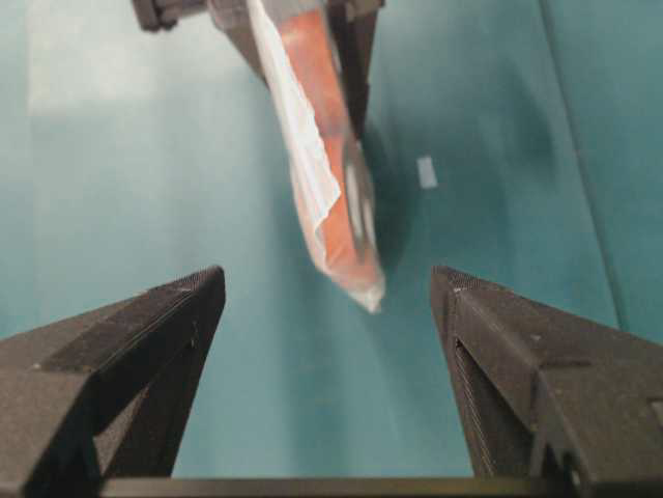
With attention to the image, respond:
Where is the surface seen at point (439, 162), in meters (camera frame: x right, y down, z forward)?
(0.066, -0.057, 0.396)

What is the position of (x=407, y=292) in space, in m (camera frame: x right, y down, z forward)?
(0.046, 0.019, 0.383)

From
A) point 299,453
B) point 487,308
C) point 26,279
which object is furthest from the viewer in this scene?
point 26,279

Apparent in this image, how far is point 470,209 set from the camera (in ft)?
1.270

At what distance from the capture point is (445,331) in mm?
149

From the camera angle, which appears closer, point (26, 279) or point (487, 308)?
point (487, 308)

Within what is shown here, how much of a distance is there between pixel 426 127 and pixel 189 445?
0.231 meters

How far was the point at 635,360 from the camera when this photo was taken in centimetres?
8.9

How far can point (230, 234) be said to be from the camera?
16.04 inches

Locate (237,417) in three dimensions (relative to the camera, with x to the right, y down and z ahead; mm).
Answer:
(-51, 90, 382)

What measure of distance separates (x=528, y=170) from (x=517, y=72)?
0.204 feet

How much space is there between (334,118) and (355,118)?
31mm

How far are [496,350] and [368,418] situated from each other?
271 mm

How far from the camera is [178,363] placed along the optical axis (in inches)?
5.28

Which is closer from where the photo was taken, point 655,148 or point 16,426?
point 16,426

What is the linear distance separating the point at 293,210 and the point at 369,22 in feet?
0.444

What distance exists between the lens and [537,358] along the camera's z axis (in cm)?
9.3

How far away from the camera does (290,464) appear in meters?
0.372

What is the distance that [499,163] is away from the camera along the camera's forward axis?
0.390m

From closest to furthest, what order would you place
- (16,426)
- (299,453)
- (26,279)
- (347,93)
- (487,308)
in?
(16,426) → (487,308) → (347,93) → (299,453) → (26,279)

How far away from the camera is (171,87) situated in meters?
0.436

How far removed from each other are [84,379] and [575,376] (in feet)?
0.214
